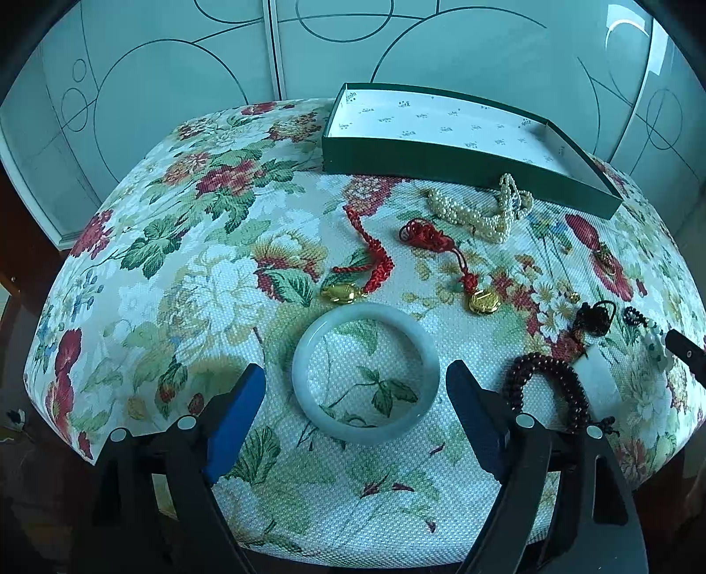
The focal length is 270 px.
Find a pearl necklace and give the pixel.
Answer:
(489, 229)

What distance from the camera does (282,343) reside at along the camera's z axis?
0.135 metres

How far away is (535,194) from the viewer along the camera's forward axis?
0.663 ft

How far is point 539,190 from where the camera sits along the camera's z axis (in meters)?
0.197

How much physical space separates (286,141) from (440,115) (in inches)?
8.50

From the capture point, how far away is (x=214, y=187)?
0.697ft

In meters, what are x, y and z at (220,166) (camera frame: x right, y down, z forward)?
(-0.142, -0.136, 0.234)

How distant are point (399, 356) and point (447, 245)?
78 mm

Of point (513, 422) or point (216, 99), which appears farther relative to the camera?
point (216, 99)

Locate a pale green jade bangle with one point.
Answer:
[366, 373]

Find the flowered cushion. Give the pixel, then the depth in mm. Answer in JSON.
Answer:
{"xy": [185, 273], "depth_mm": 160}

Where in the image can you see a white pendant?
(596, 353)

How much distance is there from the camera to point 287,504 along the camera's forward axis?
0.300ft

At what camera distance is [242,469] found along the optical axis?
9.9 centimetres

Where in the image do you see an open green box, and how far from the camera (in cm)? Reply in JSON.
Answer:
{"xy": [441, 150], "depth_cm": 18.3}

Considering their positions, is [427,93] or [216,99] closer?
[427,93]

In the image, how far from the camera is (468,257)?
0.544 ft

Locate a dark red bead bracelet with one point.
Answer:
[547,384]

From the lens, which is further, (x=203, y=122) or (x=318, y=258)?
(x=203, y=122)

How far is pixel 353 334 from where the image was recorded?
0.138 meters

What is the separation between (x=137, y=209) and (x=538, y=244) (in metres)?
0.384

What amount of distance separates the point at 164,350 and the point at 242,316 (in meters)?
0.057

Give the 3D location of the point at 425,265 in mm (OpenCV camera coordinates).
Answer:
(42, -18, 161)
